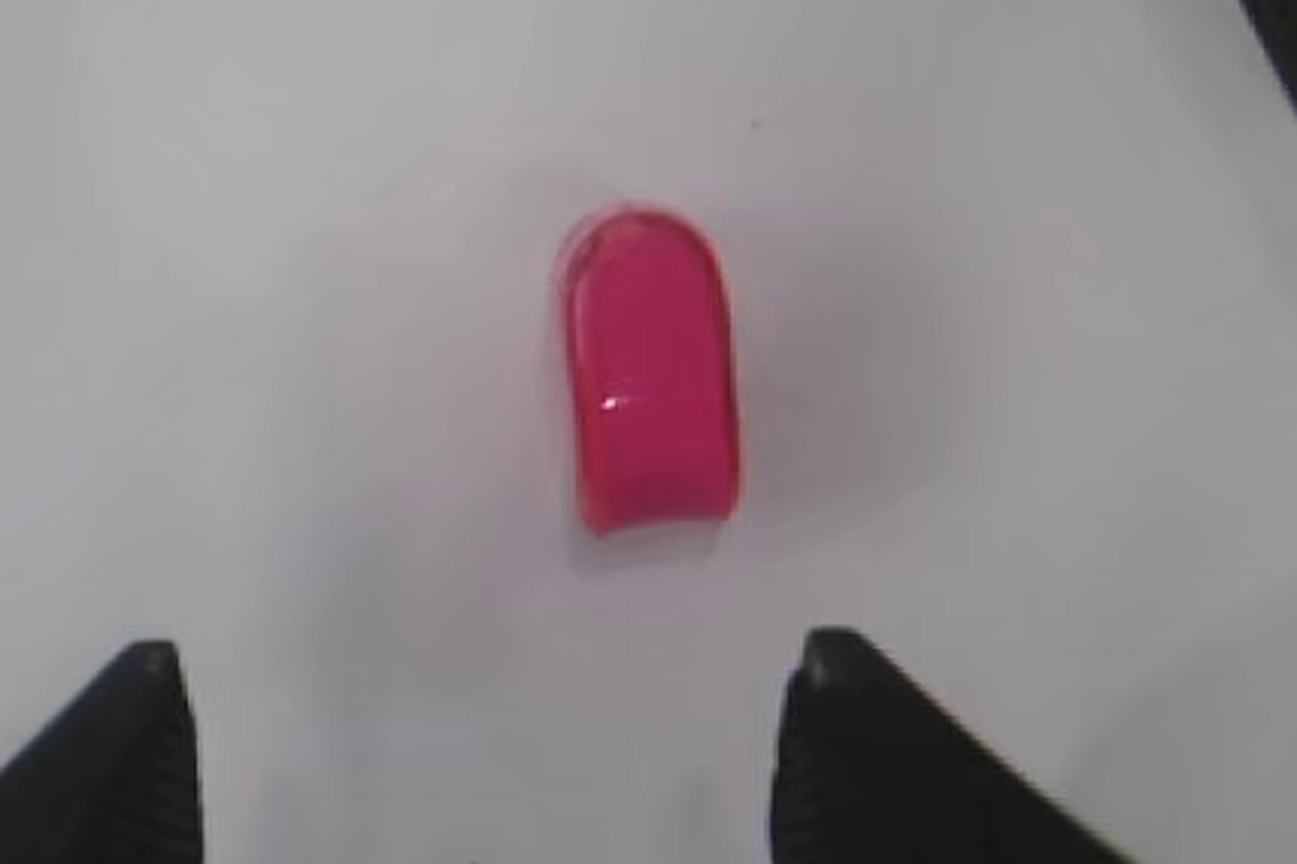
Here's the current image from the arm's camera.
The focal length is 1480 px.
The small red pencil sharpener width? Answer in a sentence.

Width-wise, the small red pencil sharpener comes in at 1.9 cm.

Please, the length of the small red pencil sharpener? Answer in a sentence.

The maximum extent of the small red pencil sharpener is roughly 3.7 cm.

